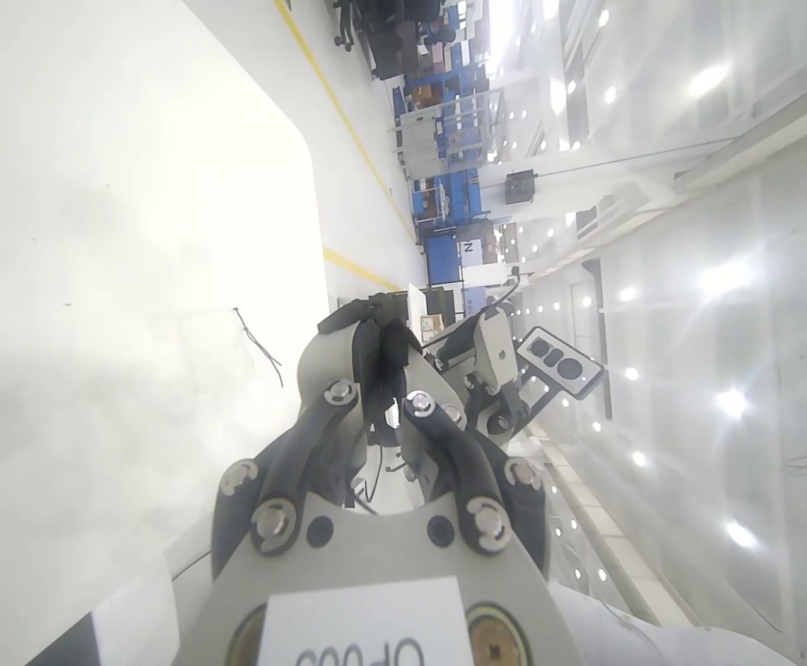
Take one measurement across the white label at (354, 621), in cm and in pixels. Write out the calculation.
True span ≈ 3.5 cm
Opposite edges: (265, 621), (465, 621)
Span in pixels = 465 − 265 = 200 px
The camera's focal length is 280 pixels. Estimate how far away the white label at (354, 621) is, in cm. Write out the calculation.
Distance = focal length × true span ÷ span in pixels = 280 × 3.5 ÷ 200 = 4.9 cm
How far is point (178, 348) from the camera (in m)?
0.295
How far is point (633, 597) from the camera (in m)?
3.992
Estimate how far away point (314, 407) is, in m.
0.090
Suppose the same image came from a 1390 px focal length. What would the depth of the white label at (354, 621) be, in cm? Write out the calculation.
Distance = focal length × true span ÷ span in pixels = 1390 × 3.5 ÷ 200 = 24.3 cm
